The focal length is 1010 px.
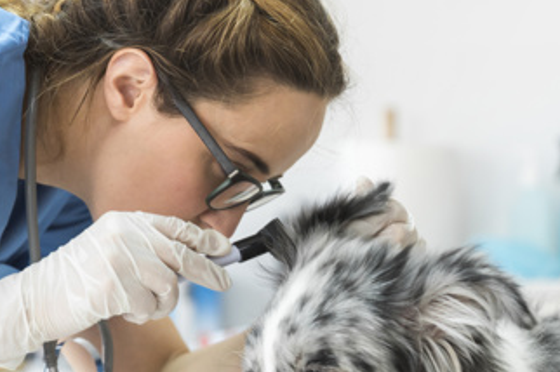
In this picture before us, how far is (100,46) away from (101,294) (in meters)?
0.45

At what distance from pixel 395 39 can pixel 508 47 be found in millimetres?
448

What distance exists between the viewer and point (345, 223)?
5.31 ft

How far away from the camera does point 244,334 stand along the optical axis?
6.05ft

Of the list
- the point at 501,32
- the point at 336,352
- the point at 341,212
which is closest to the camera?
the point at 336,352

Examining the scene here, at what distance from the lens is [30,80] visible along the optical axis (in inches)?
66.3

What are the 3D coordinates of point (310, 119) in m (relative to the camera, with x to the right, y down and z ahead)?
(0.05, -0.11, 1.64)

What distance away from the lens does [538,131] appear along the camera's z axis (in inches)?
160

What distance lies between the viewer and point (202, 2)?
158cm

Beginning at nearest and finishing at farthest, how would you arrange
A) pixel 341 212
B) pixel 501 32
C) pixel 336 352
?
pixel 336 352 → pixel 341 212 → pixel 501 32

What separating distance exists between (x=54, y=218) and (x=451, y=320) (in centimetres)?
85

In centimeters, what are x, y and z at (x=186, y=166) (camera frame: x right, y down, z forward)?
(-15, -3, 159)

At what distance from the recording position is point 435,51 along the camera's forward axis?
411 centimetres

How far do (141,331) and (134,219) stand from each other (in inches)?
24.2

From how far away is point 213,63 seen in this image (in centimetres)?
155

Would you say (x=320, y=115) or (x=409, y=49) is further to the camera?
(x=409, y=49)

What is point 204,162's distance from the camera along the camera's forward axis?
1588 millimetres

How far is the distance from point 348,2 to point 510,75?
2.32ft

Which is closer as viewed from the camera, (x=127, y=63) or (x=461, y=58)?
(x=127, y=63)

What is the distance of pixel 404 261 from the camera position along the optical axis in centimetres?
143

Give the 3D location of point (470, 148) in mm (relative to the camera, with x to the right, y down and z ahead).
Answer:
(760, -148, 4084)

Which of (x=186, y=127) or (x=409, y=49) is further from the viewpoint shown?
(x=409, y=49)

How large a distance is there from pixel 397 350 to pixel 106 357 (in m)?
0.51
